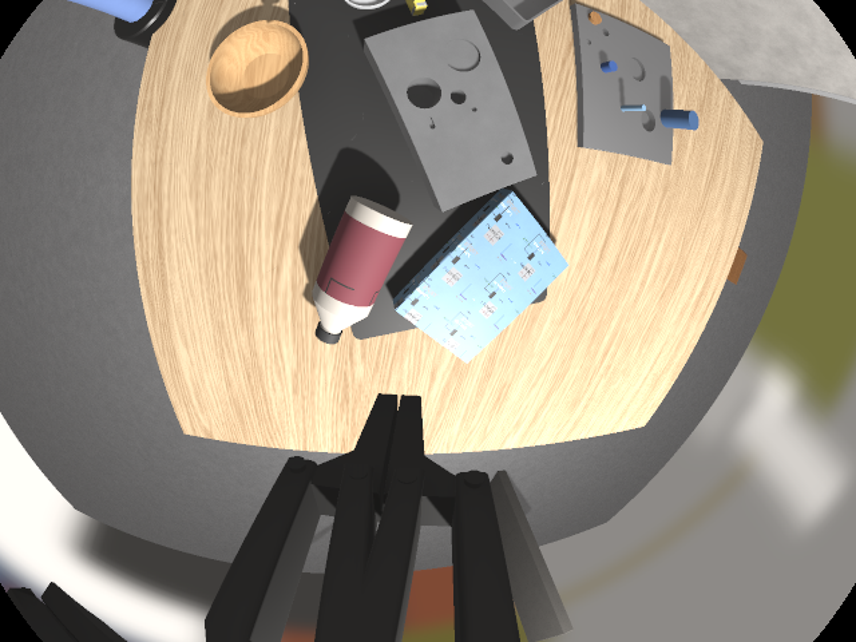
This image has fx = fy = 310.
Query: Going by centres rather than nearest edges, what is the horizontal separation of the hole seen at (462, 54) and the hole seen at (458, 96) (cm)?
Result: 4.6 centimetres.
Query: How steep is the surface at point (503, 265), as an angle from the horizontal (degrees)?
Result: 0 deg.
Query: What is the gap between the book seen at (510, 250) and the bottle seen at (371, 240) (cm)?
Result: 2.8 centimetres.
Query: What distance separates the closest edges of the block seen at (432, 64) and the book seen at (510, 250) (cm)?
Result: 1.0 centimetres.
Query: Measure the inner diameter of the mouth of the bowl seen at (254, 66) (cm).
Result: 9.5 centimetres.
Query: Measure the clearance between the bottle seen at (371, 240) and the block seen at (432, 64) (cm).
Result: 3.1 centimetres.
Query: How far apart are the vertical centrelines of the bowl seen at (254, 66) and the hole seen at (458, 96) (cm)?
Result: 19.7 centimetres.
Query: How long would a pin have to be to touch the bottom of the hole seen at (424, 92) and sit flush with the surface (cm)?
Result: 3.7 centimetres.
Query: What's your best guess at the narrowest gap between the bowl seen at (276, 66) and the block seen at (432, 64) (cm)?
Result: 5.3 centimetres.
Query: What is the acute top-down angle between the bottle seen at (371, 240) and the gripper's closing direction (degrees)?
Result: 64 deg.
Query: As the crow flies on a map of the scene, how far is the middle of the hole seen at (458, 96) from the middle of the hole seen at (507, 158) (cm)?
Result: 8.0 centimetres.
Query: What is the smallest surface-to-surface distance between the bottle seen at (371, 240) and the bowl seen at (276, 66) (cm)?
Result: 11.7 centimetres.
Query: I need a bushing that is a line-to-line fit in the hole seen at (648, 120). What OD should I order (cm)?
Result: 3.3 centimetres.
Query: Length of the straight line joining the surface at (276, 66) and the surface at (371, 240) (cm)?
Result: 22.1 centimetres.
